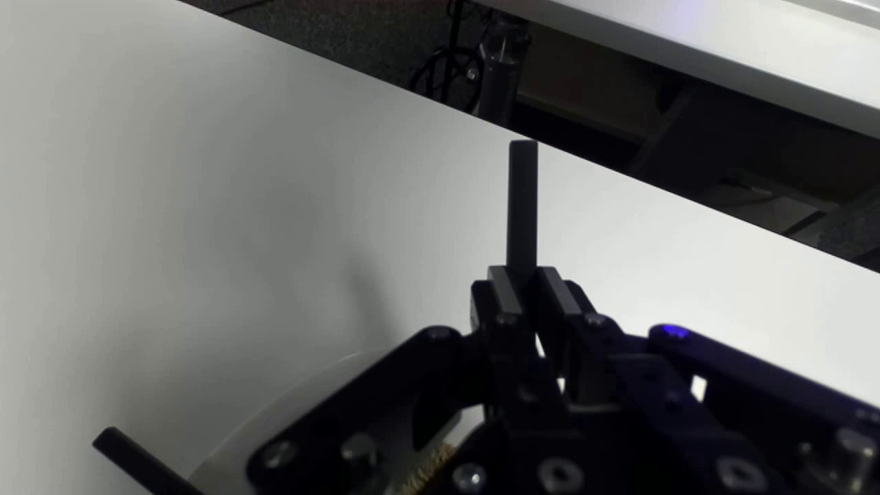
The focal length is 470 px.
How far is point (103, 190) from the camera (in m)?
0.314
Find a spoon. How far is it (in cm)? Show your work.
Location: (522, 207)
Opposite edges: (521, 289), (524, 140)
Apparent span = √((524 - 521)² + (289 - 140)²) = 149 px
Physical span ≈ 5.3 cm
Depth = focal length × physical span / apparent span = 470 × 5.3 / 149 = 16.7 cm
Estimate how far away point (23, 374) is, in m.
0.266
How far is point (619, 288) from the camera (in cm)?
29.1
